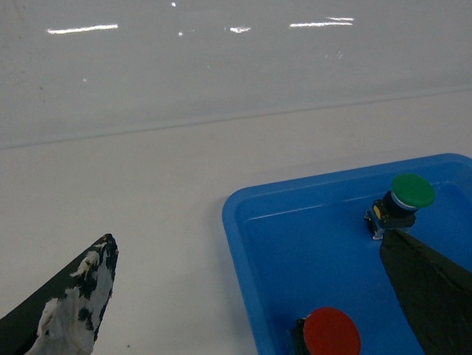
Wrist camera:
[INFO] the red button at (x=331, y=334) relative to gripper: right 6 cm, then down 13 cm, then forward 5 cm
